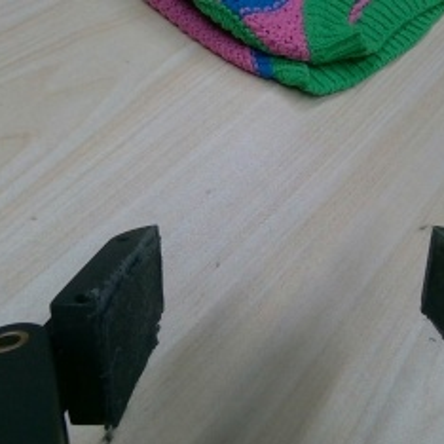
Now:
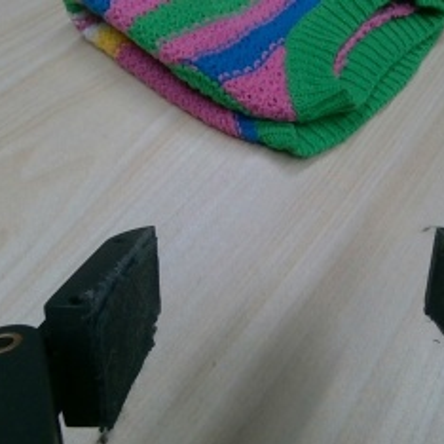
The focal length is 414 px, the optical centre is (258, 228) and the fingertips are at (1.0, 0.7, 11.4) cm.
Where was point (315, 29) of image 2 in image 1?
out of view
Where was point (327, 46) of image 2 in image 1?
out of view
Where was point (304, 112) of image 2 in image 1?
[318, 53]
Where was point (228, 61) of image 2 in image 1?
out of view
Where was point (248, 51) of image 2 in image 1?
out of view
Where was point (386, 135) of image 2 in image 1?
[394, 85]
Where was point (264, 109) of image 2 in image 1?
[281, 45]
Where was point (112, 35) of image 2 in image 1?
out of view
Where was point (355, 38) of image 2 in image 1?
out of view
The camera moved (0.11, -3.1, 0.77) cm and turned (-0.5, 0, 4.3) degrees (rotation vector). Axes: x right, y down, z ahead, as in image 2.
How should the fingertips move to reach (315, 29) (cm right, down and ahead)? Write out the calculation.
Match in image 1: out of view, so can't triangulate
Depth ≈ 18.8 cm
Right of the camera = (x - centre x) · depth / focal length = (315 - 258) · 18.8 / 414 = 2.6 cm
Down from the camera = (y - centre y) · depth / focal length = (29 - 228) · 18.8 / 414 = -9.0 cm
Offset = (right, down, depth) - fingertips = (2.6, -9.0, 18.8) - (1.0, 0.7, 11.4) = (1.6, -9.7, 7.4) cm
Between the fingers? no
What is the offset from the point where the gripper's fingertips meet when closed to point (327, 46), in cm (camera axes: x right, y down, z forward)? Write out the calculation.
Match in image 1: out of view, so can't triangulate
Depth ≈ 18.2 cm
Right of the camera = (x - centre x) · depth / focal length = (327 - 258) · 18.2 / 414 = 3.0 cm
Down from the camera = (y - centre y) · depth / focal length = (46 - 228) · 18.2 / 414 = -8.0 cm
Offset = (right, down, depth) - fingertips = (3.0, -8.0, 18.2) - (1.0, 0.7, 11.4) = (2.0, -8.7, 6.8) cm
Between the fingers? no
